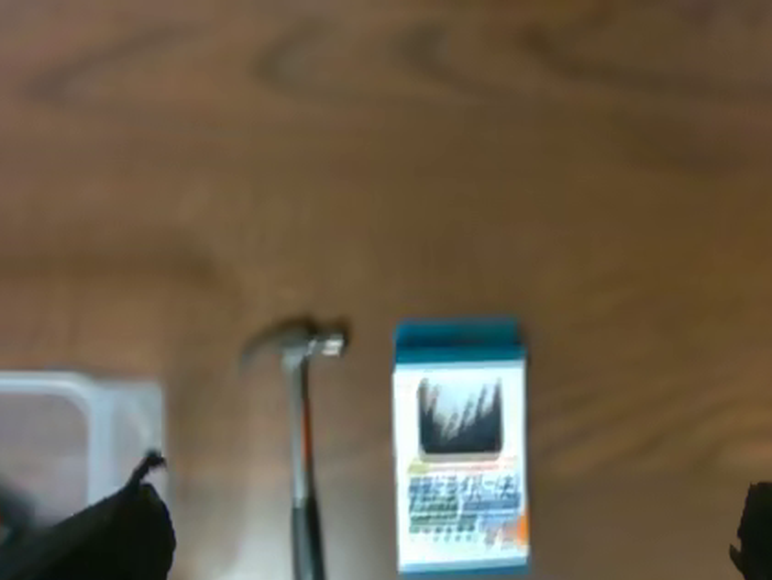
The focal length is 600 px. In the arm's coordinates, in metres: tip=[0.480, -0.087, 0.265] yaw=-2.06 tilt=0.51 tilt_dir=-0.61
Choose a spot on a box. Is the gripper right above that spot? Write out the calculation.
Box: pixel (461, 419)
Spot straight below the gripper: (419, 409)
Offset right in the picture ≈ 0.025 m
Offset up in the picture ≈ -0.006 m
Picture right, in the arm's axes = (cos(yaw), sin(yaw)) = (cos(-2.06), sin(-2.06)) = (-0.470, -0.883)
Picture up, in the arm's axes = (-sin(yaw), cos(yaw)) = (0.883, -0.470)
Move = offset right * picture right + offset up * picture up = 0.025 * (-0.470, -0.883) + (-0.006) * (0.883, -0.470) = (-0.017, -0.019) m
New position = tip + move = (0.480, -0.087) + (-0.017, -0.019) = (0.463, -0.106) m
Distance to move = sqrt((-0.017)^2 + (-0.019)^2) = 0.025 m
Lined up (within 0.02 m)? 0.025 >= 0.02, so no
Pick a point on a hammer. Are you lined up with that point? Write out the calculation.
Hammer: pixel (297, 338)
Spot straight below the gripper: (419, 409)
Offset right in the picture ≈ -0.072 m
Offset up in the picture ≈ 0.040 m
Picture right, in the arm's axes = (cos(yaw), sin(yaw)) = (cos(-2.06), sin(-2.06)) = (-0.470, -0.883)
Picture up, in the arm's axes = (-sin(yaw), cos(yaw)) = (0.883, -0.470)
Move = offset right * picture right + offset up * picture up = -0.072 * (-0.470, -0.883) + 0.040 * (0.883, -0.470) = (0.069, 0.045) m
New position = tip + move = (0.480, -0.087) + (0.069, 0.045) = (0.549, -0.042) m
Distance to move = sqrt(0.069^2 + 0.045^2) = 0.082 m
Lined up (within 0.02 m)? 0.082 >= 0.02, so no
